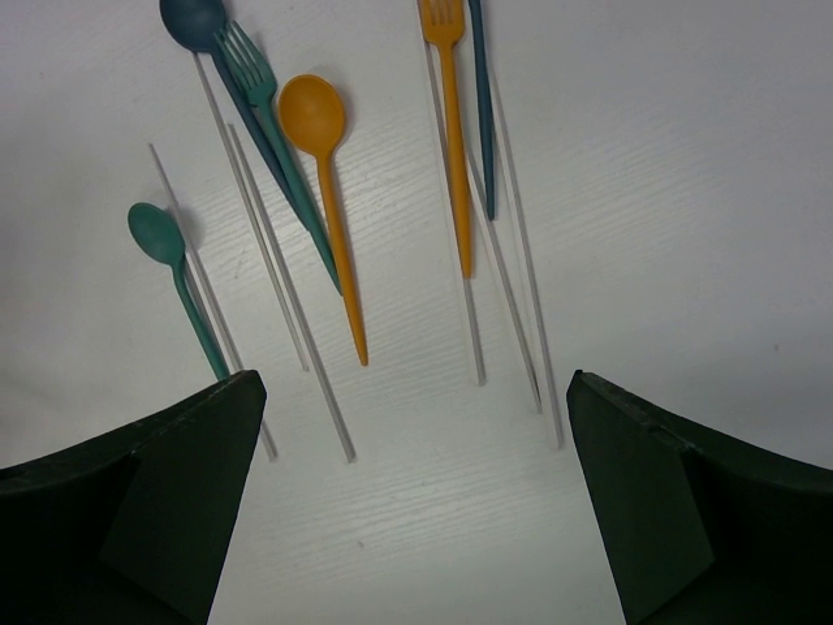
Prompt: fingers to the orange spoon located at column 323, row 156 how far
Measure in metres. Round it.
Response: Approximately 0.20 m

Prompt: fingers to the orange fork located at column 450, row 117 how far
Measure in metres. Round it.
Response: Approximately 0.19 m

